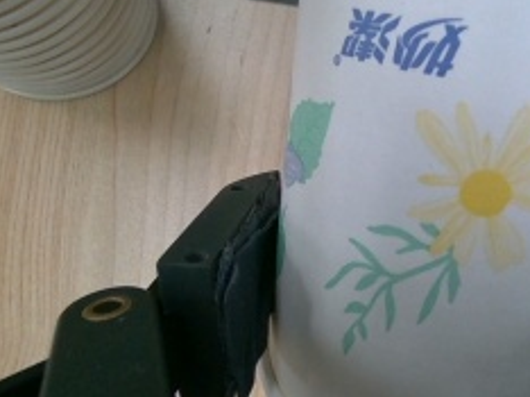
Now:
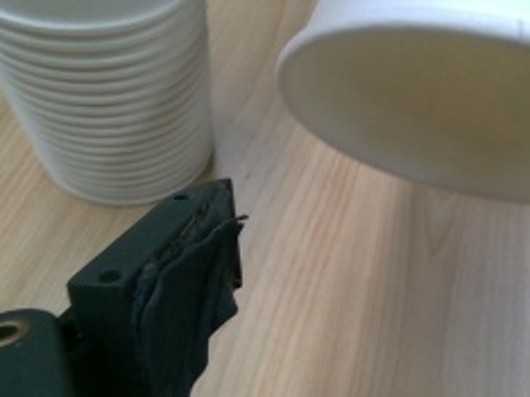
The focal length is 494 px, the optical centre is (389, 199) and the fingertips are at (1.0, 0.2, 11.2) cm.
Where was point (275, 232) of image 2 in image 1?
[256, 96]
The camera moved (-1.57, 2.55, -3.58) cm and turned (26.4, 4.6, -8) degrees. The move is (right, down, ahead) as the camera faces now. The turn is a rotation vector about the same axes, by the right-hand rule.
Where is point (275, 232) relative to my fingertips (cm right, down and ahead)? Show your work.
In image 1: (256, 96)
Lens distortion: small
Corrected for the turn = (256, 96) rotated by (-26.4, -4.6, 8) degrees = (211, 306)
Disparity in y = 306 - 232 = 74 px
Pixels from centre = 306 - 199 = 107 px
Depth = (focal length * move down - pixels from centre * move ahead) / disparity = (494 * 2.55 - 107 * (-3.58)) / 74 = (1259.7 - (-383.06)) / 74 = 1642.76 / 74 = 22.2 cm
Right of the camera = (x - centre x) * depth / focal length = (275 - 389) * 22.2 / 494 = -5.1 cm
Down from the camera = (y - centre y) * depth / focal length = (232 - 199) * 22.2 / 494 = 1.5 cm
From the fingertips = (right, down, depth) - fingertips = (-5.1, 1.5, 22.2) - (1.0, 0.2, 11.2) = (-6.1, 1.3, 11.0) cm
Would closing now pinch that exact spot? no
